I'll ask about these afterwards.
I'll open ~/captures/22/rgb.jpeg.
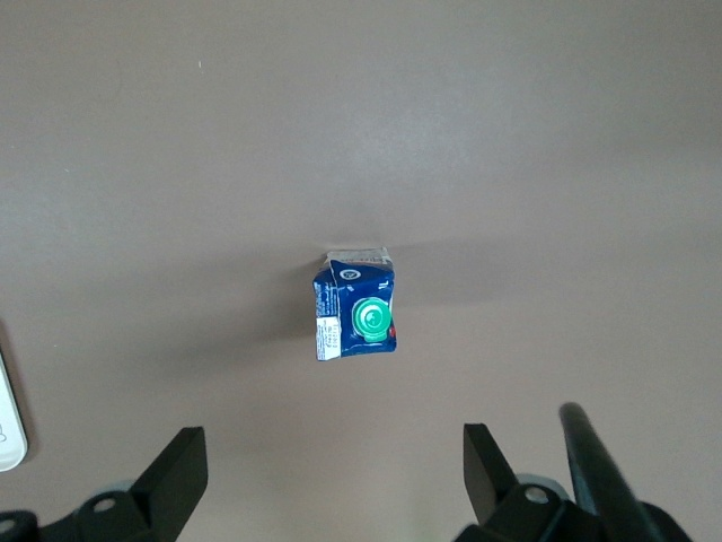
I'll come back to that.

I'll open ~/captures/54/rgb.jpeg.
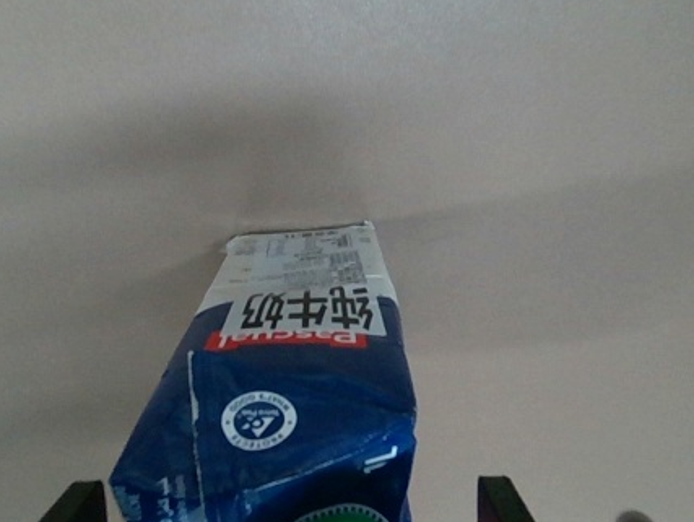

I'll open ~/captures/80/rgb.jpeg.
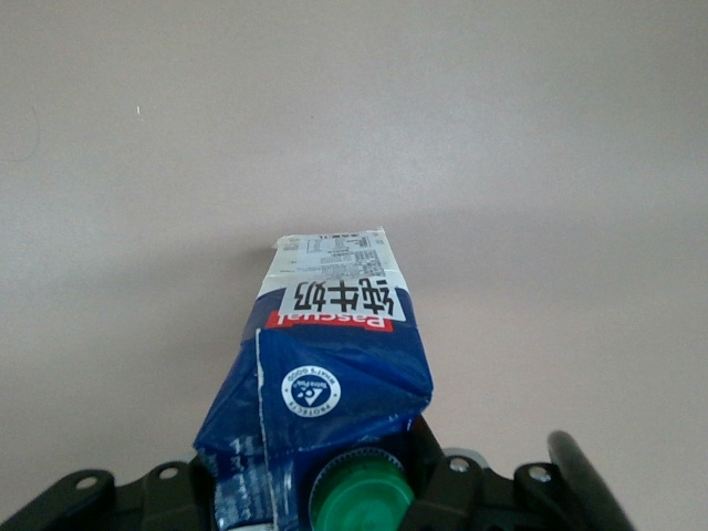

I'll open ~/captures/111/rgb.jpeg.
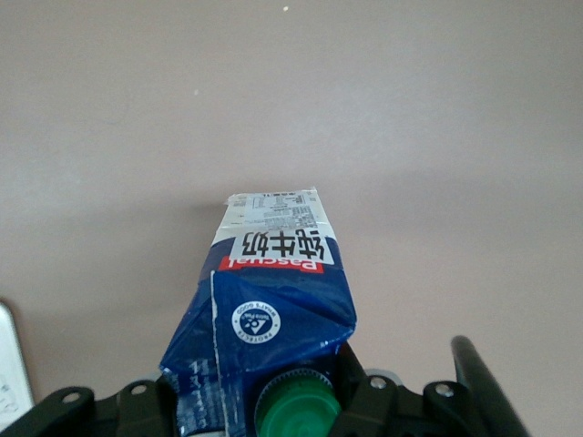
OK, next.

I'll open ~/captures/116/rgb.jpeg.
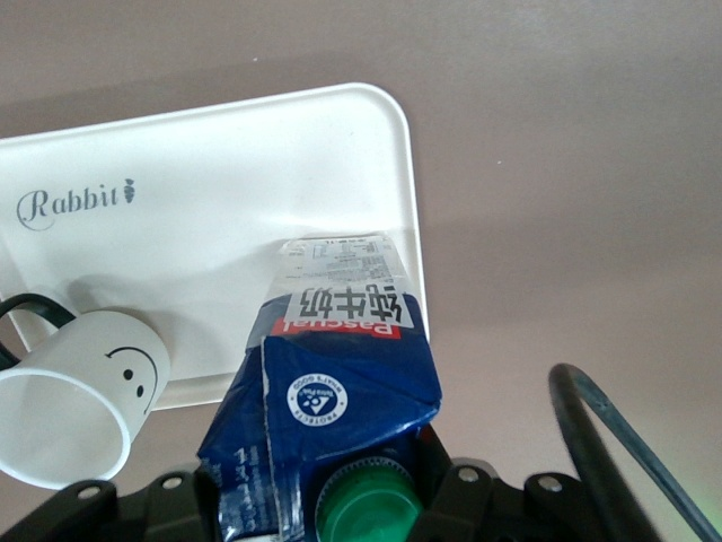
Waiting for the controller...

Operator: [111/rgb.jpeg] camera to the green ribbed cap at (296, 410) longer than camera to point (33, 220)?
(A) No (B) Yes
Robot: (A) No
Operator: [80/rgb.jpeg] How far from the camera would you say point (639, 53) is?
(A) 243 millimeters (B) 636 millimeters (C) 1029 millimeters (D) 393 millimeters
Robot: (D) 393 millimeters
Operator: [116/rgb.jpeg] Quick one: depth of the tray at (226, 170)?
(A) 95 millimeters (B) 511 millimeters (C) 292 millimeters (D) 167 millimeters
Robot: (C) 292 millimeters
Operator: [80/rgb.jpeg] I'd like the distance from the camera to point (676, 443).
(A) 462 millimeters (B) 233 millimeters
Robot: (A) 462 millimeters
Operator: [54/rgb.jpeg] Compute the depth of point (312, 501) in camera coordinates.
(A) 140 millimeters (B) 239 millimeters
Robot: (A) 140 millimeters
